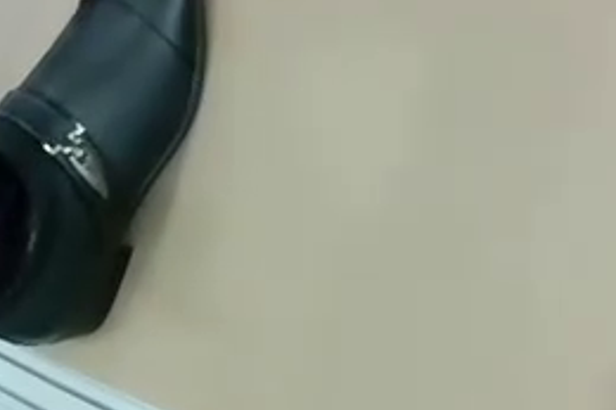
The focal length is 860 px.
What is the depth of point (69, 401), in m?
0.742
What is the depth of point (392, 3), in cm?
44.4
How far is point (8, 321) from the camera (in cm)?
49.0
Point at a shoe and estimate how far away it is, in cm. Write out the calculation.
Location: (72, 150)
Edge pixels: (12, 93), (166, 160)
Span in the image = √((166 − 12)² + (160 − 93)²) = 168 px
Real span ≈ 9.7 cm
Distance from the camera = focal length × real span / span in the image = 860 × 9.7 / 168 = 49.7 cm
